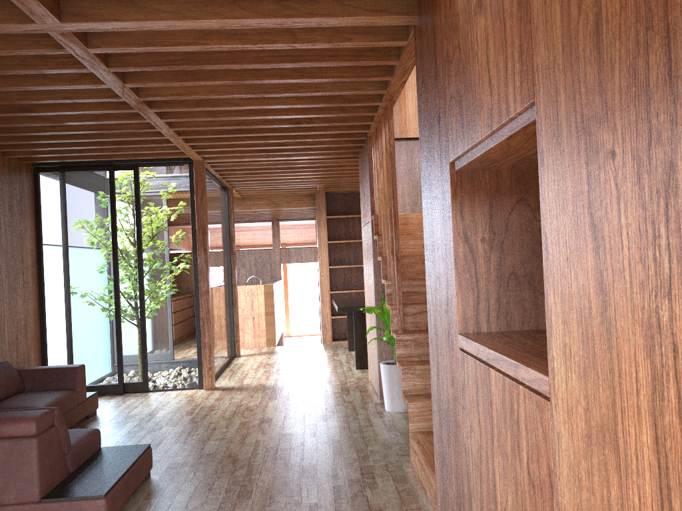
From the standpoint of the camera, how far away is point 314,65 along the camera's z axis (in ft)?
10.7

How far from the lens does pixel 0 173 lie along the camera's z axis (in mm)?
5196

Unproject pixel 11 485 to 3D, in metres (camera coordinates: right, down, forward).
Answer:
(-1.54, 1.03, 2.68)

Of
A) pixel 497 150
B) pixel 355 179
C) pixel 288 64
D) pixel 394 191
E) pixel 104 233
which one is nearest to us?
pixel 497 150

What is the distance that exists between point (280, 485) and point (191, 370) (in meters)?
4.68

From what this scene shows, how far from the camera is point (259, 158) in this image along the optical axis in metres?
5.95

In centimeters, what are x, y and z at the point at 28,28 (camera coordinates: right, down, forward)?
(-141, -101, 259)

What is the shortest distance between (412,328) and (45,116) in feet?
9.85

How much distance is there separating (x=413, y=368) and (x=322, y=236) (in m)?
5.33

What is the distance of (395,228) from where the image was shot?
401 centimetres

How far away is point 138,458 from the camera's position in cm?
324

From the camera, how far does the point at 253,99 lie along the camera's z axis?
4019 mm

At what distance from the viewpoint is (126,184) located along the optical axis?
5.93m

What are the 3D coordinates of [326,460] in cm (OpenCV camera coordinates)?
(-15, 123, 360)

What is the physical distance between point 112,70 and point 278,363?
4.73 metres

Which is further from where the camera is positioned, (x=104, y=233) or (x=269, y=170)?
(x=269, y=170)

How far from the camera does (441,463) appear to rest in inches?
103

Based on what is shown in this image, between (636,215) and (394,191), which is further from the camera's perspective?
(394,191)

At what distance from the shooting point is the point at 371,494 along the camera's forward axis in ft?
10.0

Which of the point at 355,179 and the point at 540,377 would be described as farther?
the point at 355,179

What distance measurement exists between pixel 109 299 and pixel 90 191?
3.57 ft

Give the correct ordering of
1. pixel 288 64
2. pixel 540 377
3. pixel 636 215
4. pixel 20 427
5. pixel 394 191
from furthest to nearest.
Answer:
pixel 394 191, pixel 288 64, pixel 20 427, pixel 540 377, pixel 636 215

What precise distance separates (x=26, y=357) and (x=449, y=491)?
4.59 m
